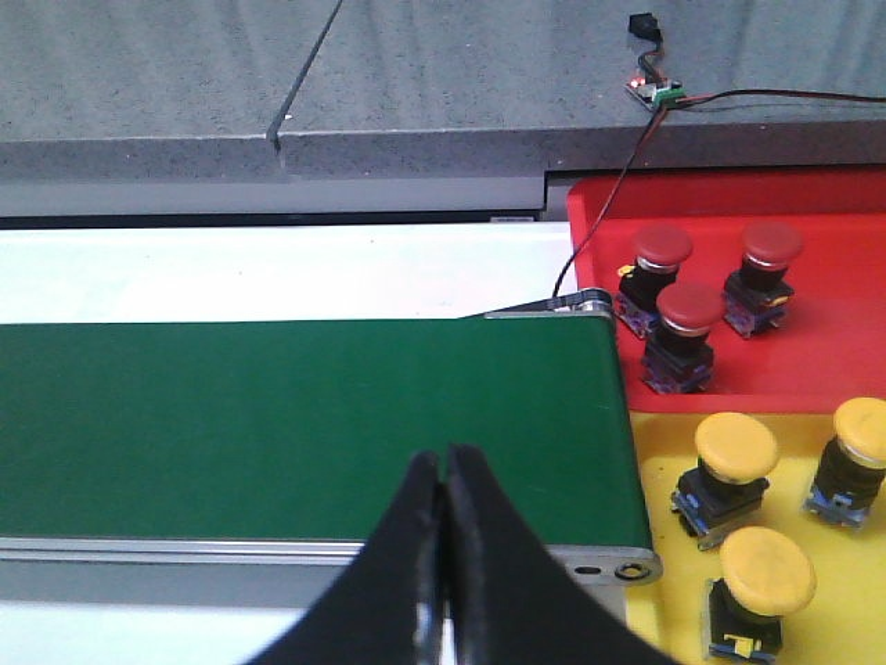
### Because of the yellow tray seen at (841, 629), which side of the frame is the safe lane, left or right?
Left.

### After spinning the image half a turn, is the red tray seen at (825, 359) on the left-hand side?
Yes.

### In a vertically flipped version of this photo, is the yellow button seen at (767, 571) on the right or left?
Right.

